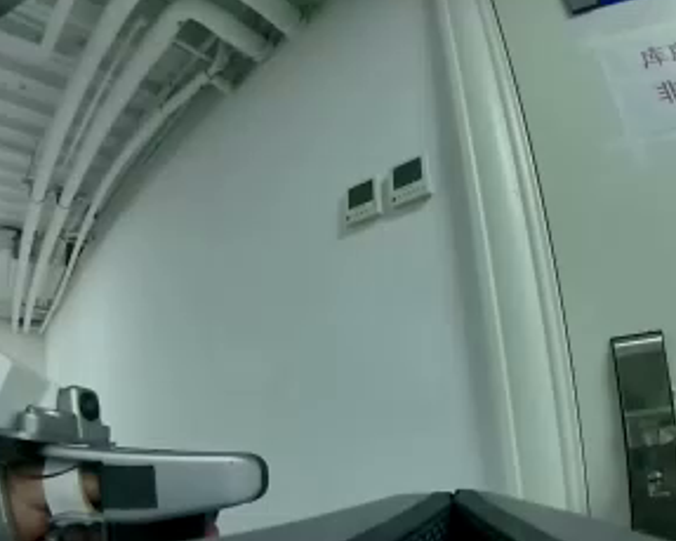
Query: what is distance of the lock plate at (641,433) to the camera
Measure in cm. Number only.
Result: 30.9
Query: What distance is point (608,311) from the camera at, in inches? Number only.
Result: 15.0
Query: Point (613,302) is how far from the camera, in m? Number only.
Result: 0.379
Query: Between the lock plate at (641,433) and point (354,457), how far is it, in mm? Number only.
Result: 503
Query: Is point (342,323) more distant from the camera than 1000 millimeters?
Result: no
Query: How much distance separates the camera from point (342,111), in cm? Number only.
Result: 83.9
